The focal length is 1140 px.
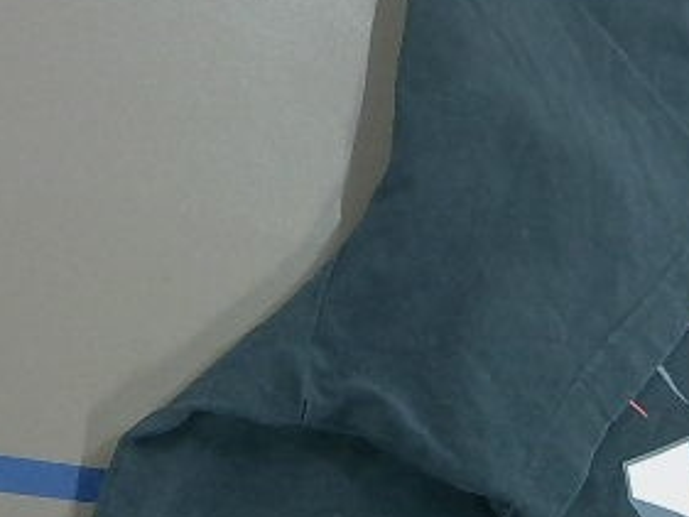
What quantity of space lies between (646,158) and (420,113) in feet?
0.365

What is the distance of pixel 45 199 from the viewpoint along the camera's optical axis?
348mm

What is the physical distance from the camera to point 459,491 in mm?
387

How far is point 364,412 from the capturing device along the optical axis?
0.364 meters

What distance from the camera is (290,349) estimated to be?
1.189 ft

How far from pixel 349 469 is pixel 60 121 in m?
0.142

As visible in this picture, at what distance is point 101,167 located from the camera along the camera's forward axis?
35.9 centimetres

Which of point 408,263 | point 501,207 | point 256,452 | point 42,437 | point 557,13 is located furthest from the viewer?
point 557,13

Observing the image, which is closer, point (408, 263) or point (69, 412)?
point (69, 412)

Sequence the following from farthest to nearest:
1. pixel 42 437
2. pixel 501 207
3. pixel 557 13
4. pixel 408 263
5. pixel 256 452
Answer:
pixel 557 13 → pixel 501 207 → pixel 408 263 → pixel 256 452 → pixel 42 437

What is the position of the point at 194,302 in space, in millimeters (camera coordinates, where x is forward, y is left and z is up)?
(362, 47, -14)

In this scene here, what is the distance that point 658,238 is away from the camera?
0.458m

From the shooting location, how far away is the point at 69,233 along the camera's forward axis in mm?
349

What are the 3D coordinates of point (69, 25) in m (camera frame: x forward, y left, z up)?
(0.365, 0.086, 0.073)

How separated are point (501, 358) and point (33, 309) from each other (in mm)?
161

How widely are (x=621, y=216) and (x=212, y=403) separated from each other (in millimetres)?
193

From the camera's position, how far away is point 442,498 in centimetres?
38.3

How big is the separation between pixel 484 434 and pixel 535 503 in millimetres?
30

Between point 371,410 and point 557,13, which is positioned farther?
point 557,13

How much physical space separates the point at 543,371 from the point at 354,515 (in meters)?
0.091

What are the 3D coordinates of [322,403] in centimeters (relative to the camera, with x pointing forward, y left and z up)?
(35.9, 0.7, -4.5)

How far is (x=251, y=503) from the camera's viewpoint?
35.2cm

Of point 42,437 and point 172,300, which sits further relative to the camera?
point 172,300
